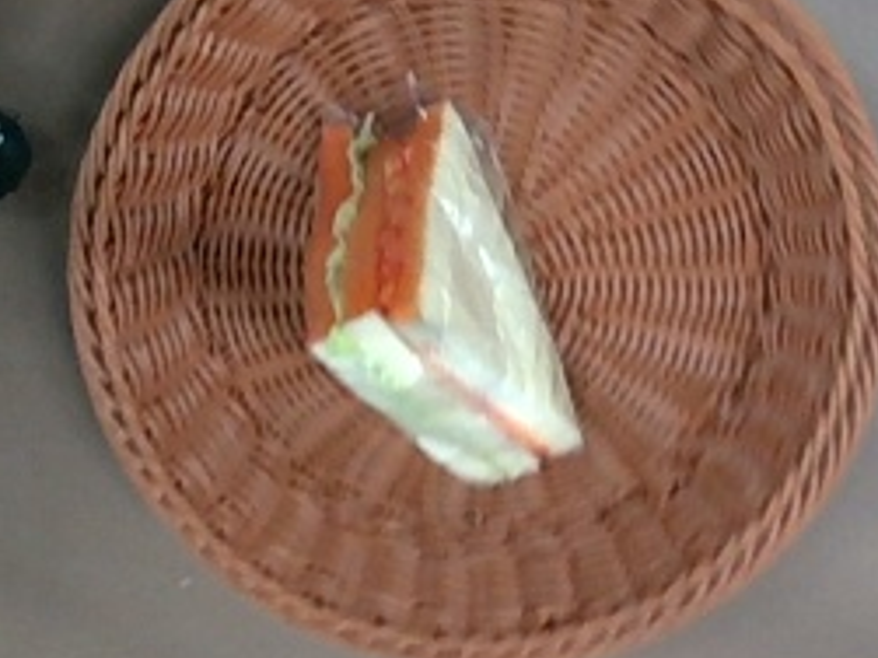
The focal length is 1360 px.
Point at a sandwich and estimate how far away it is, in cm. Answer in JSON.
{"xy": [432, 306], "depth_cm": 40.9}
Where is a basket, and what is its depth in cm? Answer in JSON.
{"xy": [683, 169], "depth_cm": 50.2}
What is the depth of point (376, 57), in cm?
50.1
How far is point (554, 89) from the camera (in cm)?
49.8
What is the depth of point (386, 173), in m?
0.467
